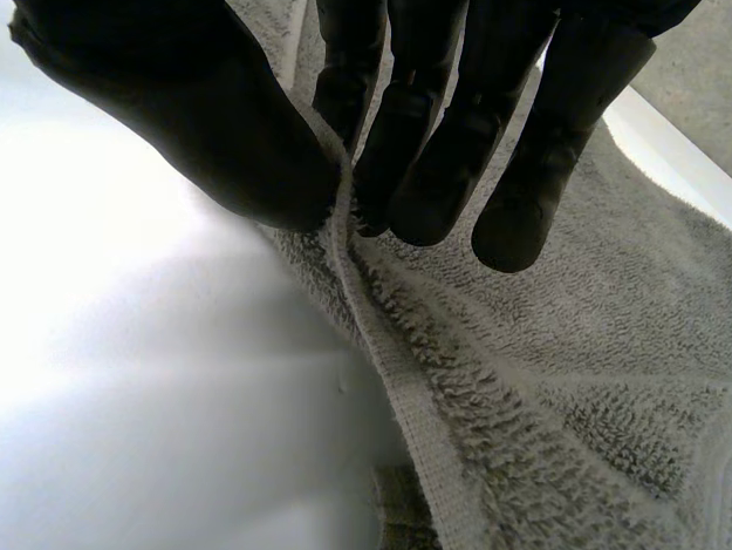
Depth order question: does pixel (723, 217) come after pixel (127, 406) going away from the camera? Yes or no?
Answer: Yes
Using depth, how far is pixel (127, 406) from pixel (703, 153)? (in centimeters)
Answer: Approx. 70.3 centimetres
the depth at pixel (703, 153)? (in centimeters)
Answer: Approx. 58.8 centimetres
Taking pixel (726, 215) as the reference, how far behind it is pixel (683, 119) in depth? (in centimeters)
Answer: Approx. 15.0 centimetres
